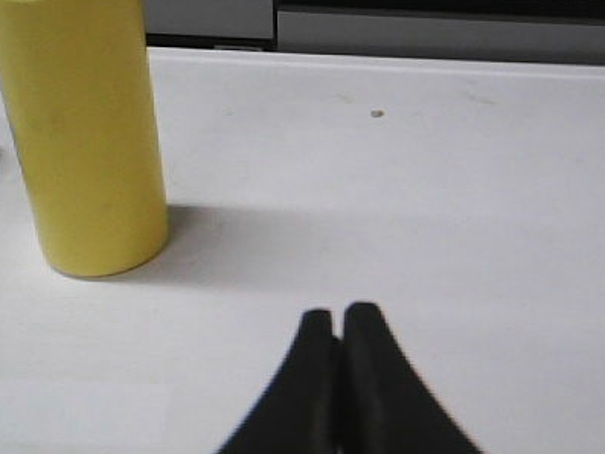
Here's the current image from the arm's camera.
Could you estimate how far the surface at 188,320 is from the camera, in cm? 34.7 cm.
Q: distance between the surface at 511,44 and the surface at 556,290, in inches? About 10.5 in.
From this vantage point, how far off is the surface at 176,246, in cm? 38.9 cm.
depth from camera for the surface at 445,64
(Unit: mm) The camera is 560 mm from the surface at 445,64.
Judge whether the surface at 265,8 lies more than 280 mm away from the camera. yes
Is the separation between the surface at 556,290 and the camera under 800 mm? yes
